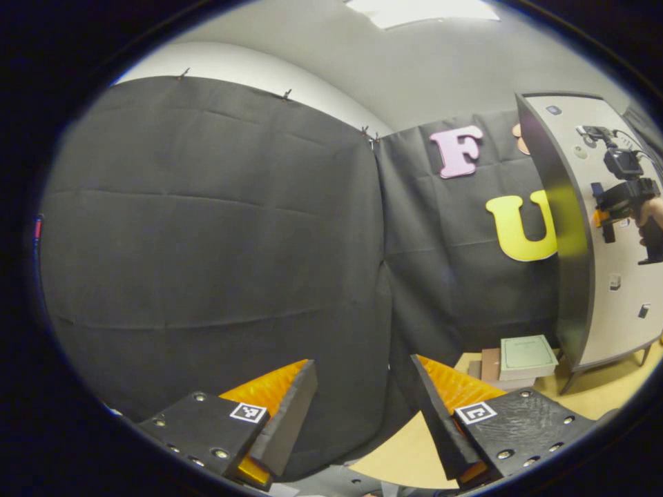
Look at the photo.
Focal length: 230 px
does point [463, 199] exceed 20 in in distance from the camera Yes.
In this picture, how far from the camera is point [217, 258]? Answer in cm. 61.2
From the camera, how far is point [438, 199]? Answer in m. 1.011
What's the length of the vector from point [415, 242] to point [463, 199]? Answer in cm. 35.2
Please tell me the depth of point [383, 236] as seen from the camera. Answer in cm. 117.6
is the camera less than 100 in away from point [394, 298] Yes.
